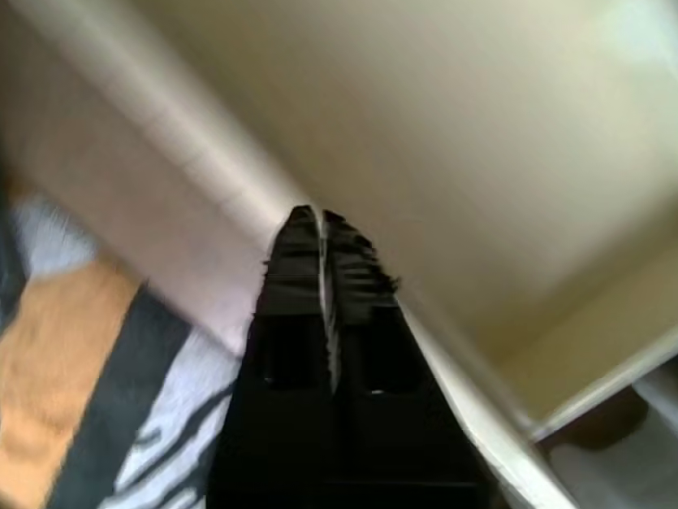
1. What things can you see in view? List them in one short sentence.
I can see my black gripper, a cream-coloured structure with raised edges, and an orange, black and white patterned fabric.
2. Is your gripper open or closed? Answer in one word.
Closed
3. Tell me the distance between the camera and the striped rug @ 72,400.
65 cm.
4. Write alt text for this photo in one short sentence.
A blurry, tilted view of a black gripper in front of a cream-coloured surface with raised edges, beside a patterned fabric.
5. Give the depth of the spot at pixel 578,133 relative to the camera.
32 cm.
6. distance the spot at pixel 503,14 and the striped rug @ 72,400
66 cm.
